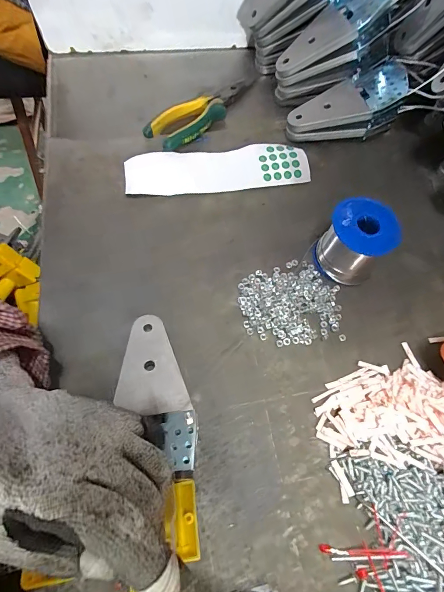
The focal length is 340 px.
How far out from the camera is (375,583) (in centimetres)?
25.3

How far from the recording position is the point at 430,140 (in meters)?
0.45

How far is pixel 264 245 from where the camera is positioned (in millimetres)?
371

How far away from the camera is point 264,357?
0.32m

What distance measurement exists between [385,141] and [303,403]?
369 millimetres

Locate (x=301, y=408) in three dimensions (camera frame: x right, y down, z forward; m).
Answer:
(0.071, 0.102, 0.304)

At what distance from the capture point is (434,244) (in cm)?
39.6

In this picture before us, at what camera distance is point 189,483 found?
254 millimetres

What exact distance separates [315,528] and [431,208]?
37.7 centimetres

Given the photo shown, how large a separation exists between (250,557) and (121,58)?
62.2 centimetres

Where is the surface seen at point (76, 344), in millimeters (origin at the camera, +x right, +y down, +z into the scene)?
(-134, 45, 309)

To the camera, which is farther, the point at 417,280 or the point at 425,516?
the point at 417,280

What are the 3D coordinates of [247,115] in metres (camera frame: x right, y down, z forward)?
(0.035, -0.249, 0.463)

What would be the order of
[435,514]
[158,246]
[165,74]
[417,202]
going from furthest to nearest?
1. [165,74]
2. [417,202]
3. [158,246]
4. [435,514]

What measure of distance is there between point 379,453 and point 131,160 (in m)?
0.40

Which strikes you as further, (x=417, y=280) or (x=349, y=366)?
(x=417, y=280)

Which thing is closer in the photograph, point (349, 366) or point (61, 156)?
point (349, 366)

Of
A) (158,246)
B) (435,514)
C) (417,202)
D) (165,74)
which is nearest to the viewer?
(435,514)

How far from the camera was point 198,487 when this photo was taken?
274 millimetres

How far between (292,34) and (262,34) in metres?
0.04

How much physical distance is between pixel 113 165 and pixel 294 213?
22.3 cm

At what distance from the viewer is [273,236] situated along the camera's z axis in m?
0.38

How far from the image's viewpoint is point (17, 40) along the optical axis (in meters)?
0.79
